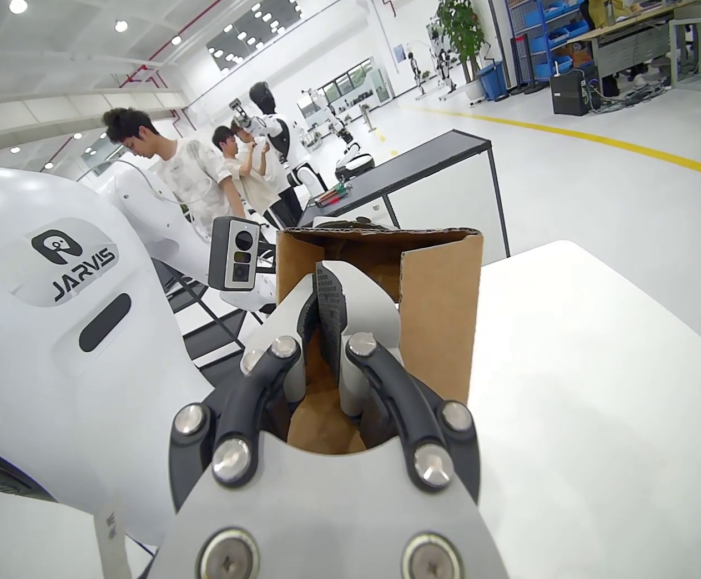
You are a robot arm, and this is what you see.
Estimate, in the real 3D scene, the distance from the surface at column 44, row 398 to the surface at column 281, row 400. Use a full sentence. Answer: The surface at column 281, row 400 lies at a distance from the surface at column 44, row 398 of about 0.24 meters.
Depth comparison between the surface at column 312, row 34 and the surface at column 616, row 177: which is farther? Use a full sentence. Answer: Of the pair the surface at column 312, row 34 and the surface at column 616, row 177, the one farther out is the surface at column 312, row 34.
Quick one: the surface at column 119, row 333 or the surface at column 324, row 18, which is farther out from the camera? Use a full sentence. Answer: Between the surface at column 324, row 18 and the surface at column 119, row 333, the more distant from the lens is the surface at column 324, row 18.
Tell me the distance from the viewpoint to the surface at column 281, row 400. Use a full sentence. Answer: The z-distance from the camera to the surface at column 281, row 400 is 0.08 meters.
